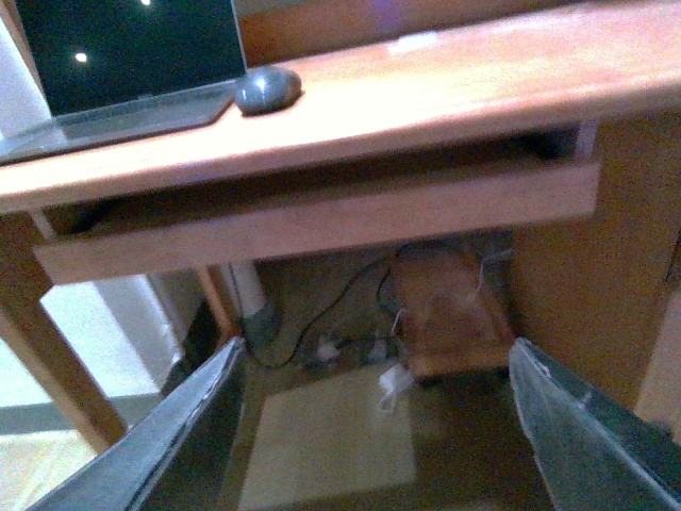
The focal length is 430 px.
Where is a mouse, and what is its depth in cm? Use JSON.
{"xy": [266, 89], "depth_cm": 42.0}
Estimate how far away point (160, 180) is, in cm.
35.5
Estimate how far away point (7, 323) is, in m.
0.490
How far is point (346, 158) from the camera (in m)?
0.339
